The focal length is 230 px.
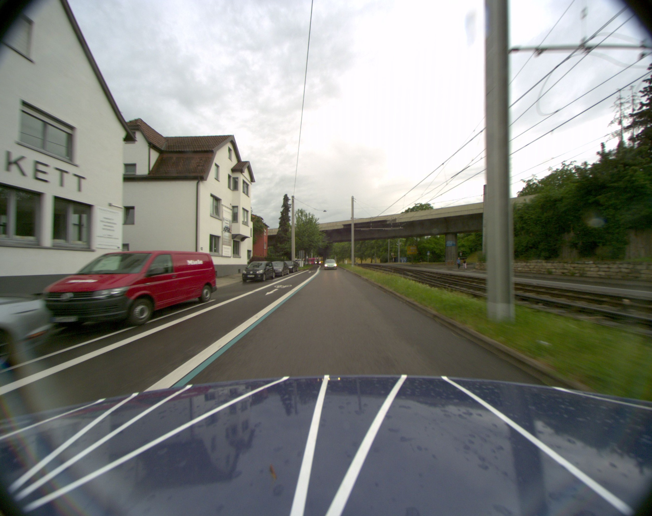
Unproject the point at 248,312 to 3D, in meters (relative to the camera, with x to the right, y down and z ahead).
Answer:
(-2.59, 1.68, 7.48)

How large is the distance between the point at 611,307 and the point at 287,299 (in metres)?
10.7

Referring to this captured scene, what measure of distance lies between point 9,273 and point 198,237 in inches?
383

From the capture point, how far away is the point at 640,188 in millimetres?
15785

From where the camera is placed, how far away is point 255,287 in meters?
14.1

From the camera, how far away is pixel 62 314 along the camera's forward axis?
4.75m

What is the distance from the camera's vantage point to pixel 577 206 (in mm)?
19017

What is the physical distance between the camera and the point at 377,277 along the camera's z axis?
1547cm

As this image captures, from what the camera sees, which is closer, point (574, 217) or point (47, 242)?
point (47, 242)

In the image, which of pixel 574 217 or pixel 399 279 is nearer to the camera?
pixel 399 279

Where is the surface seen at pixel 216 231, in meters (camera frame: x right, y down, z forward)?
(-9.05, -2.38, 18.73)

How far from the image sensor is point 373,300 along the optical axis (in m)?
8.69

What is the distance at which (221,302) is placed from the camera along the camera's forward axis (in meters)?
9.30

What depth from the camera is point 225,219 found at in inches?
786

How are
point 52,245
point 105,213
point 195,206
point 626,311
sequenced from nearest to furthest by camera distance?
point 626,311 → point 52,245 → point 105,213 → point 195,206

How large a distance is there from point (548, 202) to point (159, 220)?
3420cm

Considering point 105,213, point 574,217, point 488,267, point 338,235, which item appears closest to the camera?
point 488,267

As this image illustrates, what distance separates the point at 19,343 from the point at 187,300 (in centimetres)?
397

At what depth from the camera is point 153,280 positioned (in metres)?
5.96

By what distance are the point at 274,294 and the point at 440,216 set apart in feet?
125

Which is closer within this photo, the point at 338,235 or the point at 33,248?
the point at 33,248

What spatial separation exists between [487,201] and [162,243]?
19270mm

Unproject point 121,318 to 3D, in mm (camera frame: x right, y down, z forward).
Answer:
(-4619, 1293, 5146)
